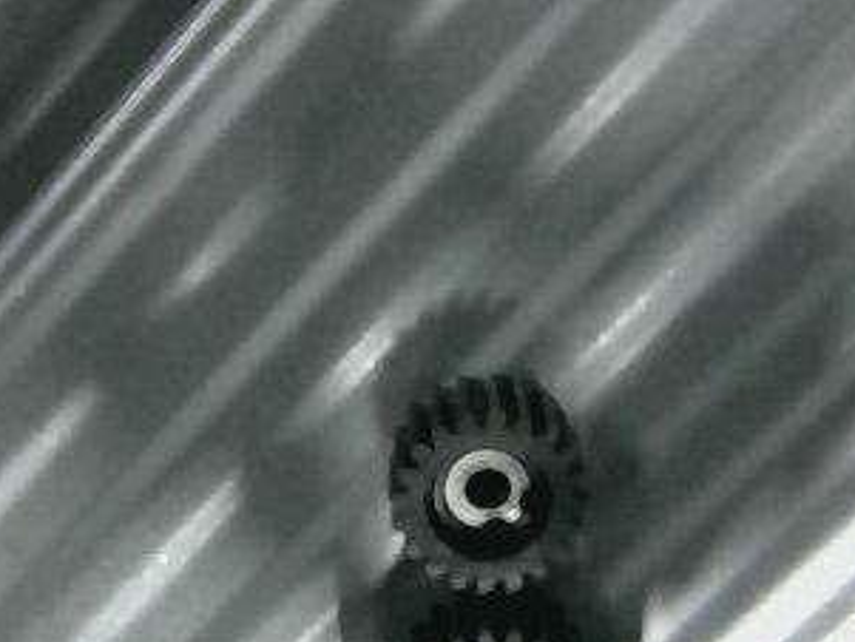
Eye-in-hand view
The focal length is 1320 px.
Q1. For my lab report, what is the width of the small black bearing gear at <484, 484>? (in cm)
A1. roughly 2.0 centimetres

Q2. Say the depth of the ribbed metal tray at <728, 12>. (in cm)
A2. The ribbed metal tray at <728, 12> sits about 13.7 centimetres away.

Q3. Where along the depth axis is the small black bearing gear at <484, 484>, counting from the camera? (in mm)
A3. The depth is 140 millimetres.

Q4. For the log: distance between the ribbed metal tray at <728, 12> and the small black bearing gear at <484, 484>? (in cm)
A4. It's about 5.5 centimetres.

